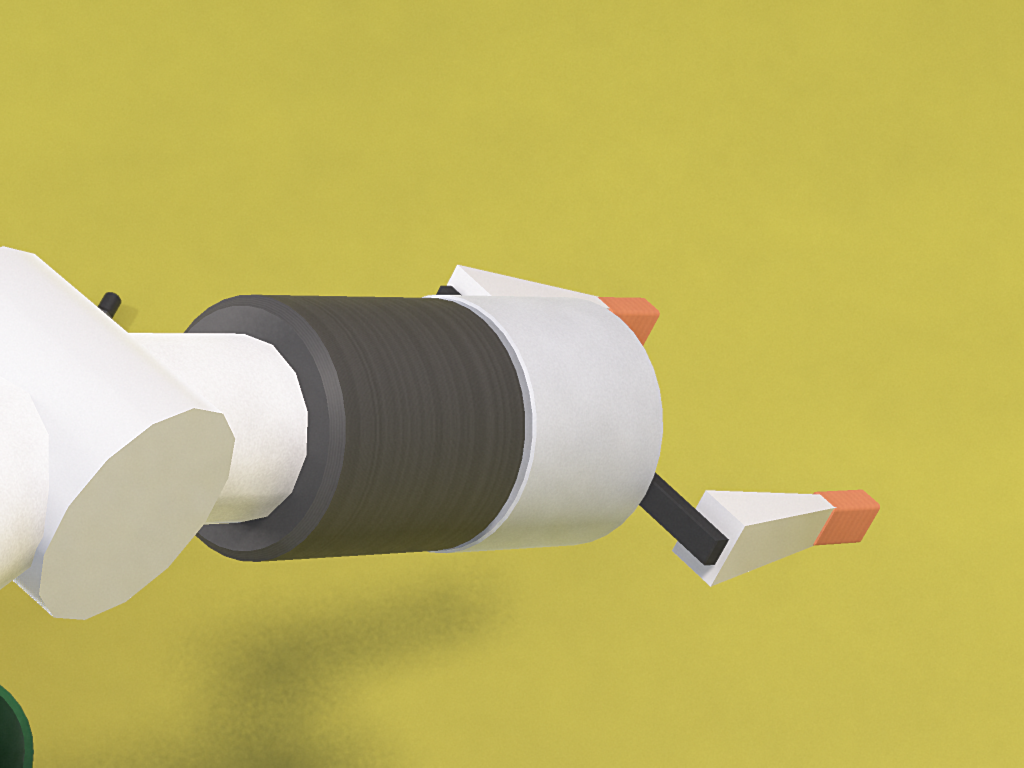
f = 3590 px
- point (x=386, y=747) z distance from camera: 1.32 m.
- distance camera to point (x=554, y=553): 1.38 m.
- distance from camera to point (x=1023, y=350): 1.44 m.
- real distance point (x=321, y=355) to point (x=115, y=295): 0.50 m.
